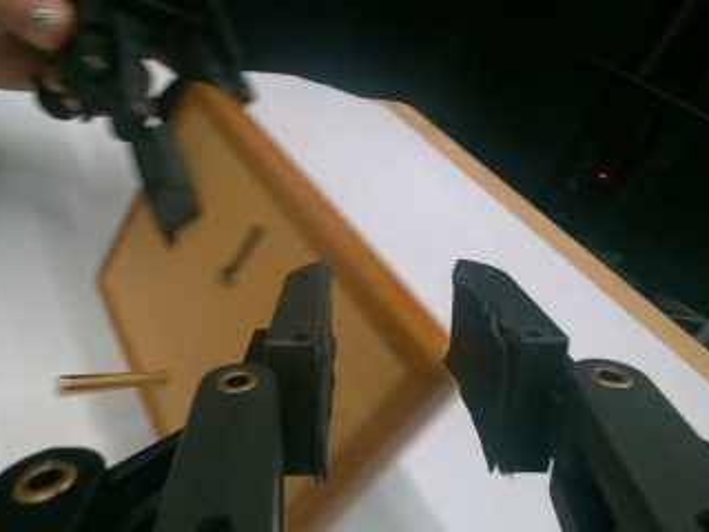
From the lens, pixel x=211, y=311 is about 184 millimetres away.
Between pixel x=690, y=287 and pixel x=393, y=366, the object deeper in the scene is pixel x=690, y=287.
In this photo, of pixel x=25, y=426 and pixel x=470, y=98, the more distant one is pixel x=470, y=98.
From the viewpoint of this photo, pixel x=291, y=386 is 71 millimetres away.
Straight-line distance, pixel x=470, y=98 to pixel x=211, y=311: 1537 millimetres.
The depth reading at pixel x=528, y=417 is 74 millimetres.
